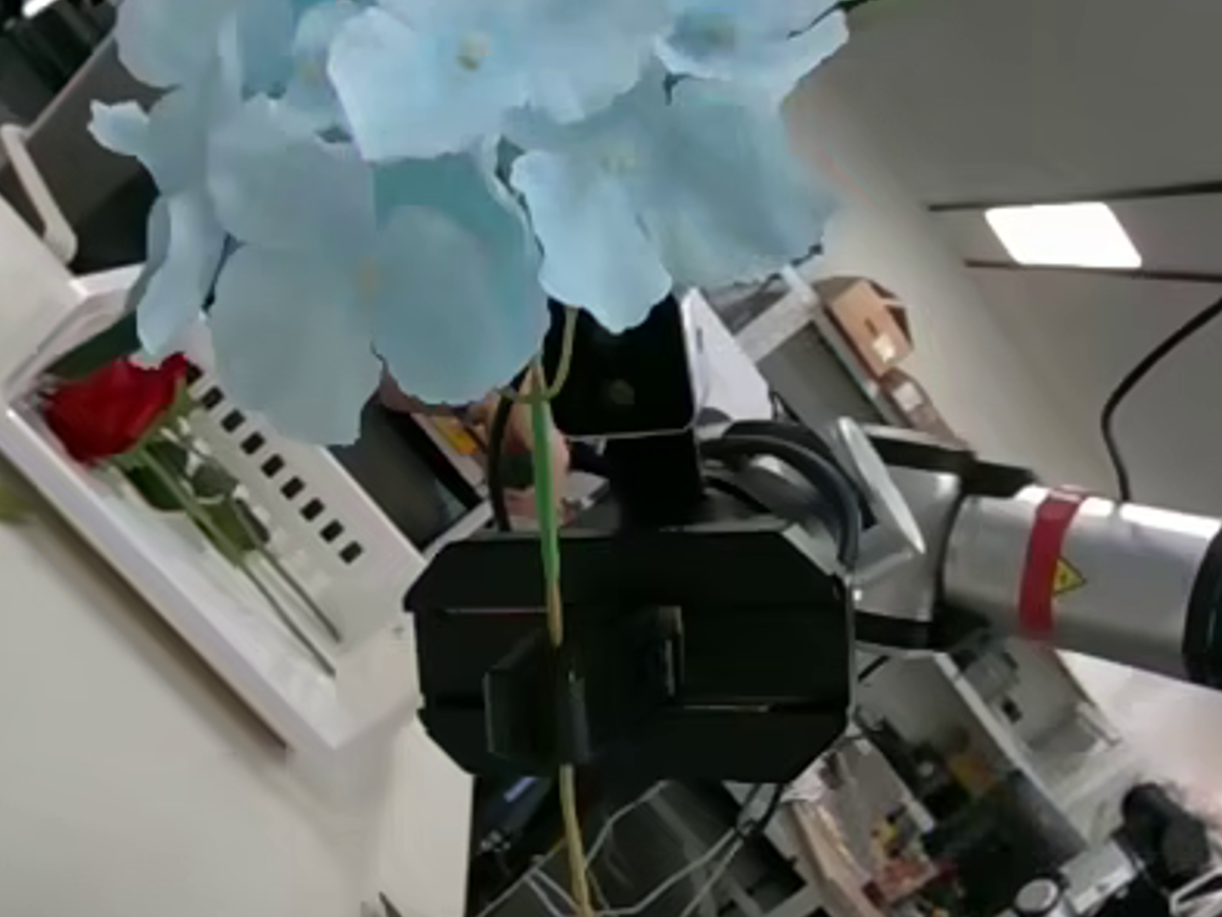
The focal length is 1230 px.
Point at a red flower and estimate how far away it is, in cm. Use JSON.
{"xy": [110, 411], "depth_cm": 85.5}
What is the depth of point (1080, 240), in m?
4.705
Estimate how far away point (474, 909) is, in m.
1.400
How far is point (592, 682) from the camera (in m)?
0.277
